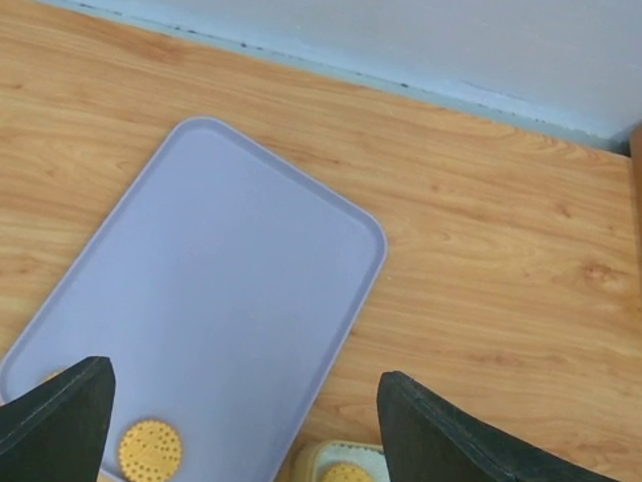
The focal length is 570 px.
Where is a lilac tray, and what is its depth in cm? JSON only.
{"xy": [213, 286], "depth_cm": 48.0}
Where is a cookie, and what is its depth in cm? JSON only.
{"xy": [147, 445], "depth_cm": 42.4}
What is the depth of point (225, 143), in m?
0.521
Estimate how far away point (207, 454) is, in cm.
44.0
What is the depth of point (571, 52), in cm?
54.7
